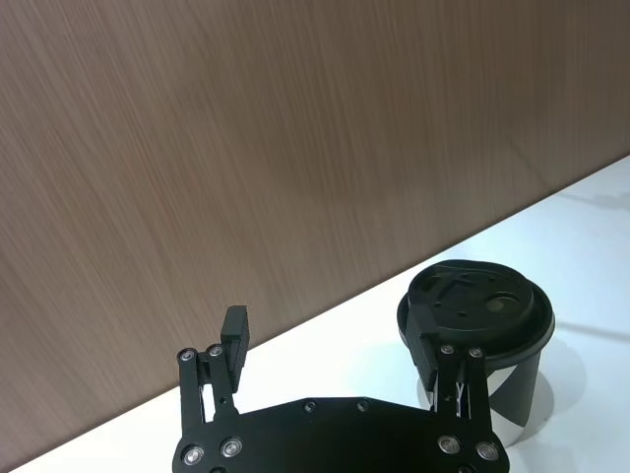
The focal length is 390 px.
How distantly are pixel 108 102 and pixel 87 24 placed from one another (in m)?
0.054

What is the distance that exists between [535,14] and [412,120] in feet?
0.651

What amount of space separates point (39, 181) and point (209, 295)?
0.170 m

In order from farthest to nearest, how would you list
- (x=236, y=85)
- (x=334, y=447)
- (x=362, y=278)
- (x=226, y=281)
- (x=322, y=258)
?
(x=362, y=278) > (x=322, y=258) > (x=226, y=281) > (x=236, y=85) > (x=334, y=447)

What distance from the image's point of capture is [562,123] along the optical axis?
0.519 meters

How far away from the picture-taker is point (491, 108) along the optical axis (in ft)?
1.509

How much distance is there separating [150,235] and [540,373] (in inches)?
13.41

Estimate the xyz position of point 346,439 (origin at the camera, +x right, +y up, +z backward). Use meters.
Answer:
(0.010, -0.063, -0.121)

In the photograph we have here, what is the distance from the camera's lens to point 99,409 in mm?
371

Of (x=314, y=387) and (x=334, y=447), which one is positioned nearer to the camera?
(x=334, y=447)

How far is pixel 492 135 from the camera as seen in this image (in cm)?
47.4

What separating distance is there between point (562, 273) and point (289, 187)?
294 mm

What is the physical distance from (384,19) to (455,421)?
14.38 inches

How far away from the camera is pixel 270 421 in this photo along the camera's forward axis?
0.421 feet

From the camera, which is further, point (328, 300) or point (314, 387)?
point (328, 300)

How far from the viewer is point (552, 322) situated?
21.0cm

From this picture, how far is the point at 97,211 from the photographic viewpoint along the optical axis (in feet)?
1.043

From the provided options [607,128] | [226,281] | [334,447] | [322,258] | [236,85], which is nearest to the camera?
[334,447]

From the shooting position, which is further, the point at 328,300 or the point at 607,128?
the point at 607,128

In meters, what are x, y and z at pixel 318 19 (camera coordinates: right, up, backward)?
(0.004, 0.196, -0.344)

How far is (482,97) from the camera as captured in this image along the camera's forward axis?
1.473ft

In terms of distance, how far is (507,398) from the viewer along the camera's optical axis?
0.222 metres

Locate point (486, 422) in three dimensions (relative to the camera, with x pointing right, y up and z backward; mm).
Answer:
(60, -63, -133)
